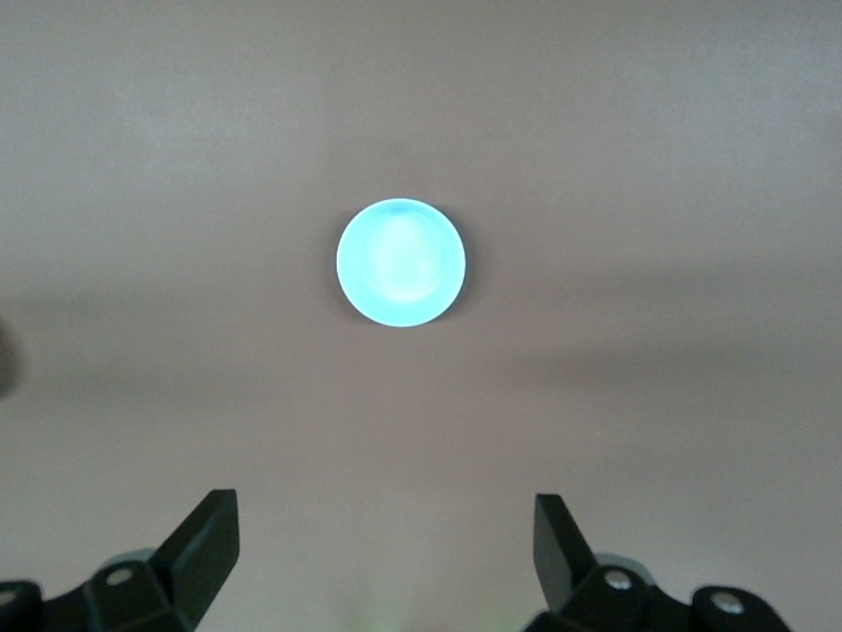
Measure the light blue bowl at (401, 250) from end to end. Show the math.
Real span ≈ 12.3 cm
Opposite edges: (337, 262), (465, 262)
Span in pixels = 465 − 337 = 128 px
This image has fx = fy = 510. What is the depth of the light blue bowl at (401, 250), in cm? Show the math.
Distance from the camera = focal length × real span / span in pixels = 510 × 12.3 / 128 = 49.0 cm
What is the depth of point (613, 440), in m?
0.564
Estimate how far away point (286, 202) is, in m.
0.501
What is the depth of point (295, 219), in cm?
50.6
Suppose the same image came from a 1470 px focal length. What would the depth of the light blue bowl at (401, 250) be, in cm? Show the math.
Distance from the camera = focal length × real span / span in pixels = 1470 × 12.3 / 128 = 141.3 cm
